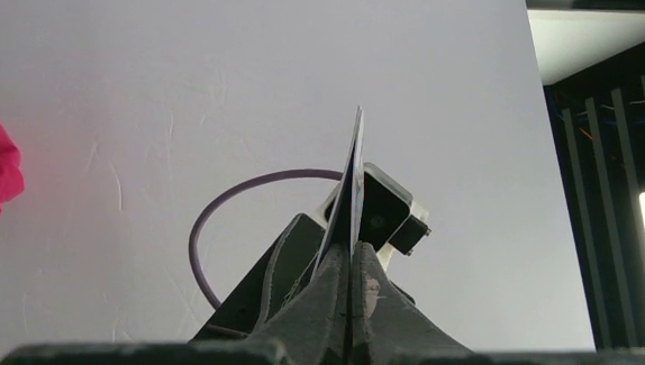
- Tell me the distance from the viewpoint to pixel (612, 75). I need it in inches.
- 82.2in
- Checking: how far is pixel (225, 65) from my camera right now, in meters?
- 0.762m
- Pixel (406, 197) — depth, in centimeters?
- 29.0cm
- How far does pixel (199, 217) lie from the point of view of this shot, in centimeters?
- 71.3cm
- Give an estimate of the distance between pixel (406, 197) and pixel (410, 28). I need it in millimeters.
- 642mm
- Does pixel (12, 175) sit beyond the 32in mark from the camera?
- no
